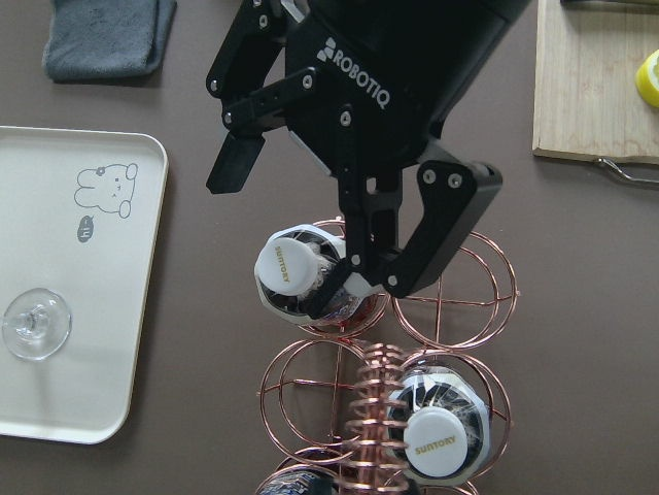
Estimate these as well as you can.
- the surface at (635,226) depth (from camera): 468 millimeters.
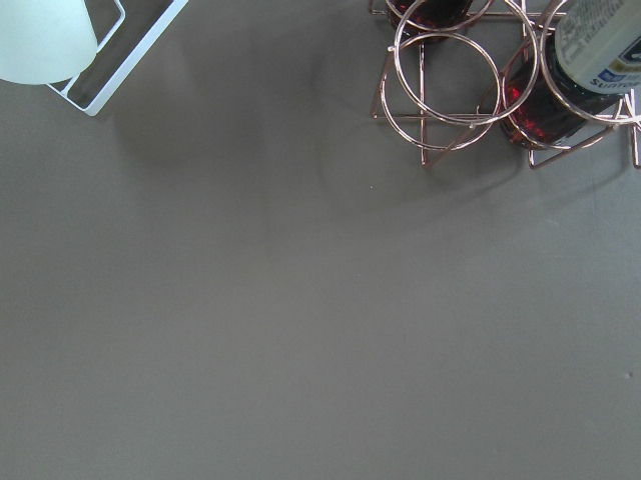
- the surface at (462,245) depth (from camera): 378 millimeters.
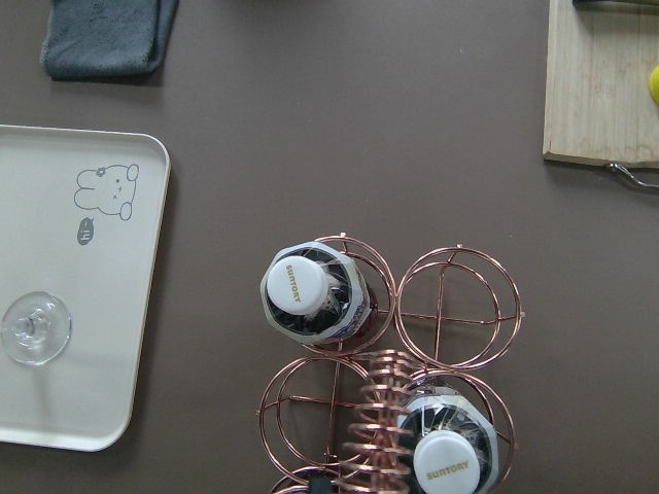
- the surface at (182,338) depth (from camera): 458 millimeters.
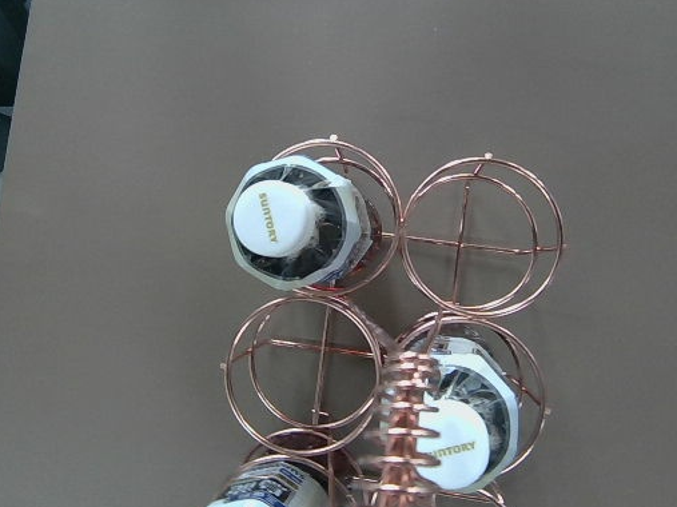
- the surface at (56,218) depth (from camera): 470 millimeters.
